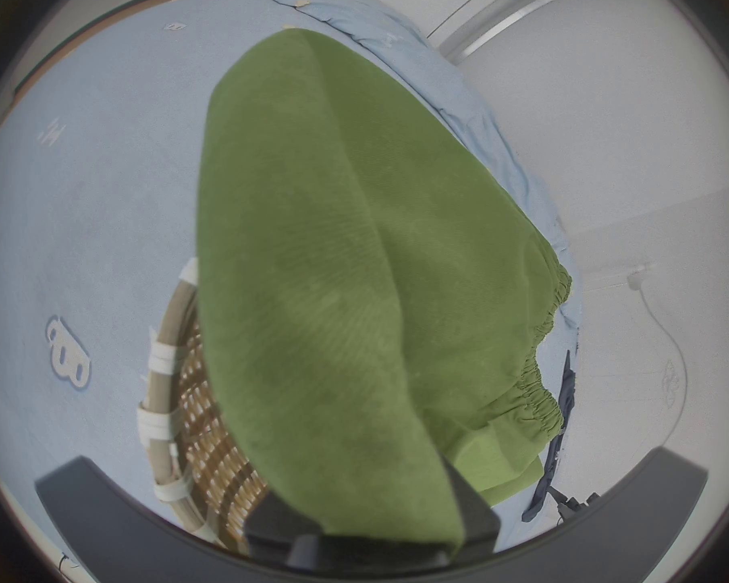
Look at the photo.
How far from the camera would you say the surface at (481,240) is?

Around 10.1 centimeters.

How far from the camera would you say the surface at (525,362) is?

Around 14.2 centimeters.

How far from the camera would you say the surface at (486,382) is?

Around 12.5 centimeters.

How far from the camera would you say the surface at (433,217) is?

Around 9.6 centimeters.

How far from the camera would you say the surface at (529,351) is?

Around 13.2 centimeters.

